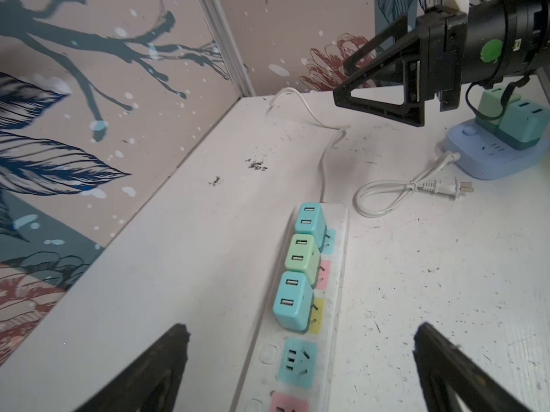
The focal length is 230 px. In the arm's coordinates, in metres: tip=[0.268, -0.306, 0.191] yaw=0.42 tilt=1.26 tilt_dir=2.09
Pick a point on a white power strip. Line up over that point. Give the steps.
White power strip: at (265, 393)
Going straight down, the gripper lands at: (350, 397)
Gap right in the image ≈ -0.073 m
Gap up in the image ≈ 0.002 m
Image right, in the arm's axes = (cos(yaw), sin(yaw)) = (cos(0.42), sin(0.42)) = (0.913, 0.408)
Image up, in the arm's axes = (-sin(yaw), cos(yaw)) = (-0.408, 0.913)
Move = gap right × image right + gap up × image up = -0.073 × (0.913, 0.408) + 0.002 × (-0.408, 0.913) = (-0.067, -0.028) m
Goal = tip + move = (0.268, -0.306) + (-0.067, -0.028) = (0.201, -0.334) m
Length of the move = √((-0.067)² + (-0.028)²) = 0.073 m
Lined up to begin with (within 0.02 m)? 0.073 ≥ 0.02, so no
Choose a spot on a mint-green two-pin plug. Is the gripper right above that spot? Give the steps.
Mint-green two-pin plug: at (302, 261)
Going straight down, the gripper lands at: (350, 397)
Gap right in the image ≈ -0.023 m
Gap up in the image ≈ 0.095 m
Image right, in the arm's axes = (cos(yaw), sin(yaw)) = (cos(0.42), sin(0.42)) = (0.913, 0.408)
Image up, in the arm's axes = (-sin(yaw), cos(yaw)) = (-0.408, 0.913)
Move = gap right × image right + gap up × image up = -0.023 × (0.913, 0.408) + 0.095 × (-0.408, 0.913) = (-0.060, 0.077) m
Goal = tip + move = (0.268, -0.306) + (-0.060, 0.077) = (0.208, -0.229) m
Length of the move = √((-0.060)² + 0.077²) = 0.098 m
Lined up (within 0.02 m)? 0.098 ≥ 0.02, so no
